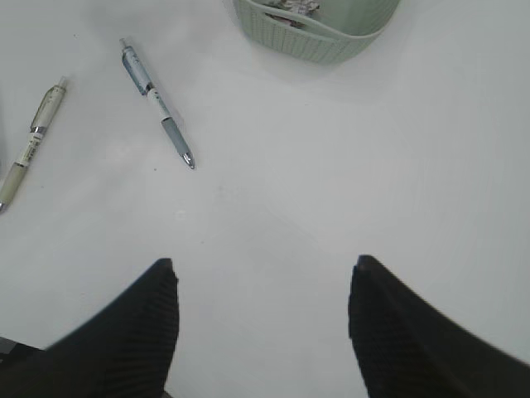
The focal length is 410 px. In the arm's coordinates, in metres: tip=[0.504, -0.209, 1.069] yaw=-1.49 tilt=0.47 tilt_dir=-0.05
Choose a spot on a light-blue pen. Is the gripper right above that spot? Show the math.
Light-blue pen: at (133, 65)
Where the gripper would land: (239, 220)
Offset right in the picture ≈ -0.105 m
Offset up in the picture ≈ 0.157 m
Picture right, in the arm's axes = (cos(yaw), sin(yaw)) = (cos(-1.49), sin(-1.49)) = (0.081, -0.997)
Picture up, in the arm's axes = (-sin(yaw), cos(yaw)) = (0.997, 0.081)
Move = offset right · picture right + offset up · picture up = -0.105 · (0.081, -0.997) + 0.157 · (0.997, 0.081) = (0.148, 0.117) m
Goal = tip + move = (0.504, -0.209) + (0.148, 0.117) = (0.652, -0.092) m
Distance to move = √(0.148² + 0.117²) = 0.189 m
Lined up (within 0.02 m)? 0.189 ≥ 0.02, so no
